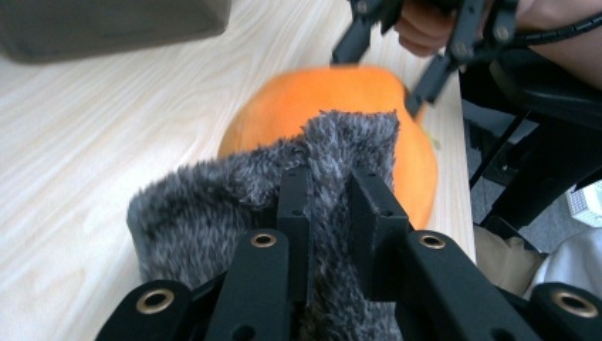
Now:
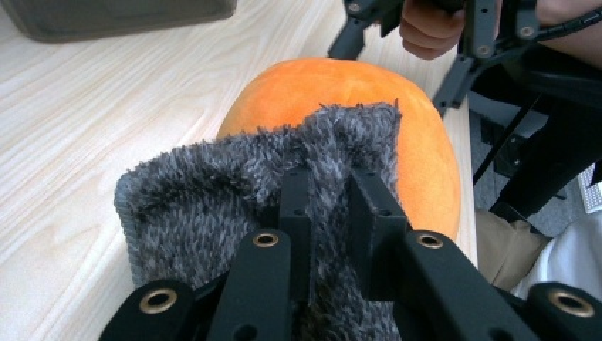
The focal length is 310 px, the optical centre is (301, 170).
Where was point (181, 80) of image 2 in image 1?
[171, 103]
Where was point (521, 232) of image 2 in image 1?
[516, 249]
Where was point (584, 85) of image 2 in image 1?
[577, 107]
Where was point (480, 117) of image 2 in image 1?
[469, 122]
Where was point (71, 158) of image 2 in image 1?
[54, 194]
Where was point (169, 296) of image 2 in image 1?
on the gripper
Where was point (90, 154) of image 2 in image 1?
[74, 188]
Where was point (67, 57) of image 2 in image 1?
[50, 80]
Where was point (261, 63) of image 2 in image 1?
[255, 83]
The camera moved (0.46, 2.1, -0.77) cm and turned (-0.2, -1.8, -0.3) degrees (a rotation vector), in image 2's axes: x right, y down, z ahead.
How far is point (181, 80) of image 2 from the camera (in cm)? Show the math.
In image 1: (171, 103)
Lens distortion: small
With the camera's turn undone = (171, 103) rotated by (0.2, 1.8, 0.3) degrees = (183, 102)
Shift in y = 102 − 80 = 22 px
Pixels from centre = 102 − 170 = -68 px
Depth = (focal length × move down − pixels from centre × move ahead) ÷ shift = (310 × 2.1 − (-68) × (-0.77)) ÷ 22 = (651 − 52.36) ÷ 22 = 598.64 ÷ 22 = 27.2 cm
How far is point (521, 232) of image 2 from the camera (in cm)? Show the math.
In image 1: (516, 249)
Lens distortion: small
With the camera's turn undone = (516, 249) rotated by (0.2, 1.8, 0.3) degrees = (530, 251)
Shift in y = 251 − 232 = 19 px
Pixels from centre = 251 − 170 = 81 px
Depth = (focal length × move down − pixels from centre × move ahead) ÷ shift = (310 × 2.1 − 81 × (-0.77)) ÷ 19 = (651 − (-62.37)) ÷ 19 = 713.37 ÷ 19 = 37.5 cm
